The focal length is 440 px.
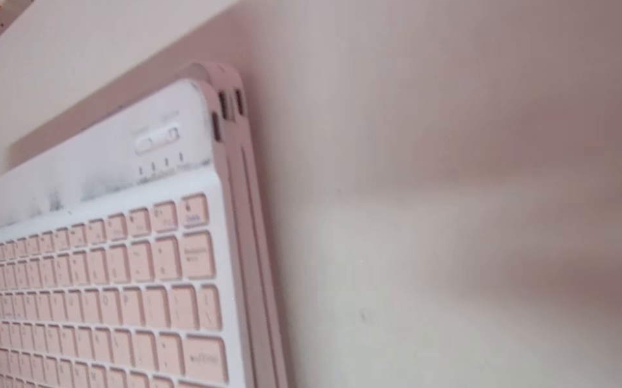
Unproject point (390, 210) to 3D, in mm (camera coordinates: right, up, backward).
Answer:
(25, -6, -143)

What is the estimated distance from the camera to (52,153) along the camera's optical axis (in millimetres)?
209

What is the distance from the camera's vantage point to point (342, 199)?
15.2 centimetres

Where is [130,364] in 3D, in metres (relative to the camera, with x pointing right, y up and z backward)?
(-0.079, -0.069, -0.176)

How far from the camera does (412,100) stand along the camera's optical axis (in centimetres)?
14.0

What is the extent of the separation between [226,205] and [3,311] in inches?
8.38

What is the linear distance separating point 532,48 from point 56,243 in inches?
8.45

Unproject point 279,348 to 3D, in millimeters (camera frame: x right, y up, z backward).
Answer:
(-12, -55, -157)

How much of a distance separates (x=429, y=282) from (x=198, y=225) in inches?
3.09

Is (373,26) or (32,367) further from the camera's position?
(32,367)

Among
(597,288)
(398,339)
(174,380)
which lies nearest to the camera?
(597,288)

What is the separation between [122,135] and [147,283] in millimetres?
56

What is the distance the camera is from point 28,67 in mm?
292

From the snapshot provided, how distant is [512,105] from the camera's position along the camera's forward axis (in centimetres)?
12.4

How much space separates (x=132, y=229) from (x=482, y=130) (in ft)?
0.43

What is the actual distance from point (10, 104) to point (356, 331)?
12.05 inches

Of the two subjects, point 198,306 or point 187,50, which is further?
point 187,50

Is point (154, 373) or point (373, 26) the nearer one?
point (373, 26)

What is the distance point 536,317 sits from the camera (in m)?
0.12

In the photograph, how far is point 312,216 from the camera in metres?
0.16

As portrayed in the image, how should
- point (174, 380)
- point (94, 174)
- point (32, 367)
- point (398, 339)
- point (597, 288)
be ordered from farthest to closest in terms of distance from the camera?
point (32, 367) → point (94, 174) → point (174, 380) → point (398, 339) → point (597, 288)

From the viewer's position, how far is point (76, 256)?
0.654 feet

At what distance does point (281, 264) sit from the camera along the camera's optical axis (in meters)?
0.17
